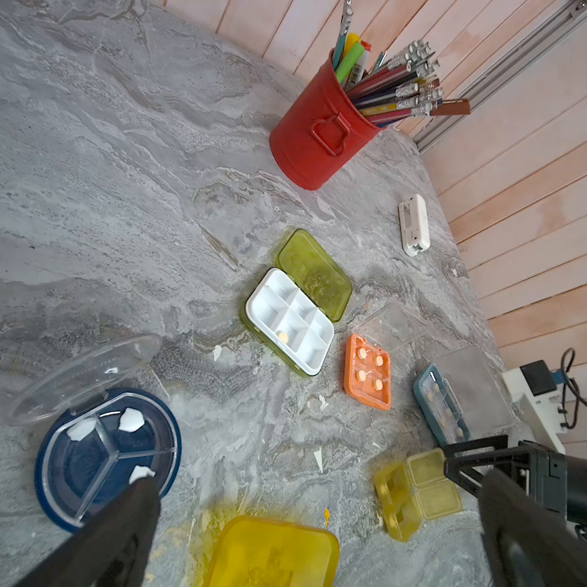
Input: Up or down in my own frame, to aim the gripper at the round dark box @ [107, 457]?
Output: down
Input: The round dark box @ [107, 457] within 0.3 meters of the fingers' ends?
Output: yes
